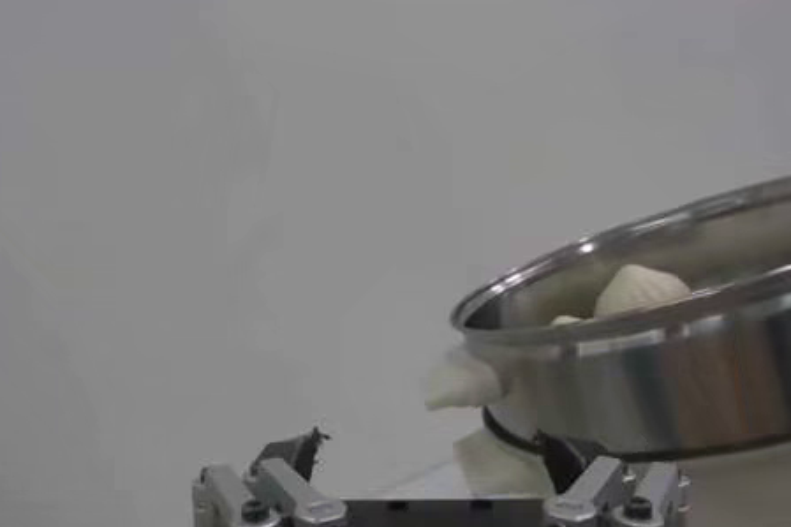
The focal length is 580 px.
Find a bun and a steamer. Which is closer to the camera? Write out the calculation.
Bun: pixel (635, 289), depth ≈ 43.1 cm
Steamer: pixel (749, 360), depth ≈ 25.7 cm
Compare the depths: 25.7 < 43.1
Closer: steamer
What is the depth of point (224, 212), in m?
0.63
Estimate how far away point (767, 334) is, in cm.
25.3
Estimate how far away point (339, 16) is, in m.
0.62
